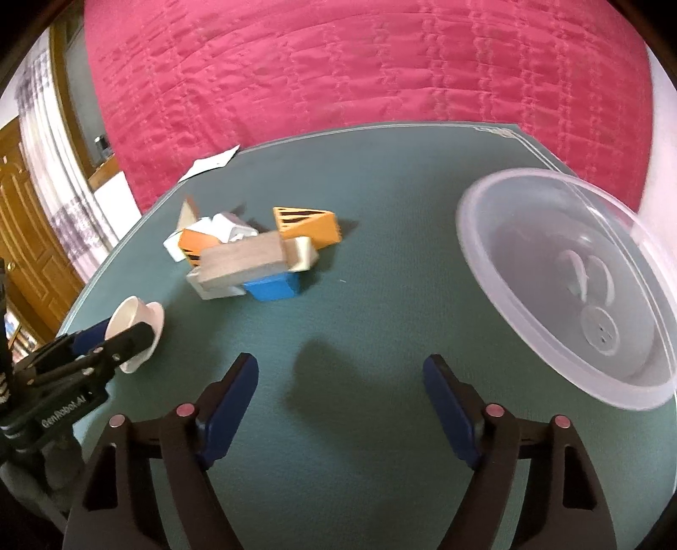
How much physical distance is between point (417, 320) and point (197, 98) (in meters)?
0.710

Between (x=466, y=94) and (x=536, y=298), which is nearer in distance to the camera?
(x=536, y=298)

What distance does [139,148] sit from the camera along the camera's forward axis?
56.9cm

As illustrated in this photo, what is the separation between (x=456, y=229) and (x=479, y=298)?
7.3 cm

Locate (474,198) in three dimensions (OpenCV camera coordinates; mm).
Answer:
(98, -64, 163)

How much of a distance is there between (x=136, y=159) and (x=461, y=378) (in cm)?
100.2

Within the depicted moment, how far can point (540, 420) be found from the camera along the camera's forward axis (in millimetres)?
88

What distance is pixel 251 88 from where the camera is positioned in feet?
1.441

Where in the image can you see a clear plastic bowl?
(563,288)

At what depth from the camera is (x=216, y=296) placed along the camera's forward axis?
0.193m

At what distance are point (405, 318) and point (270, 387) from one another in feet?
0.288

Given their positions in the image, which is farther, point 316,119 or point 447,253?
point 316,119

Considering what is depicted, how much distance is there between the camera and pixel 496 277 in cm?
11.2

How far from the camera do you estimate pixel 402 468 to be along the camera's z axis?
95mm

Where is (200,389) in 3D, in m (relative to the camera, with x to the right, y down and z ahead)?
(-0.089, 0.066, 0.142)

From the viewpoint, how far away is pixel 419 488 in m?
0.086

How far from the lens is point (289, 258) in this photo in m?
0.174

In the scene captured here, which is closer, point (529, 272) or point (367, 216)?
point (529, 272)
